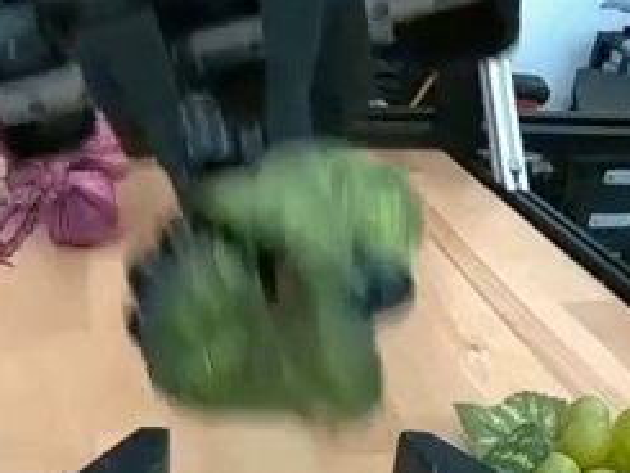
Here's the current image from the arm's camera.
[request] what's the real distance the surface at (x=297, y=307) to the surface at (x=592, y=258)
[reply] 522 mm
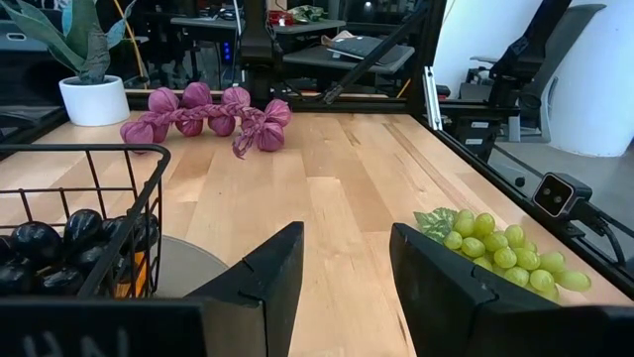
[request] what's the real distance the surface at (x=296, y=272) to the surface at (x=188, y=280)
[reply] 252 mm
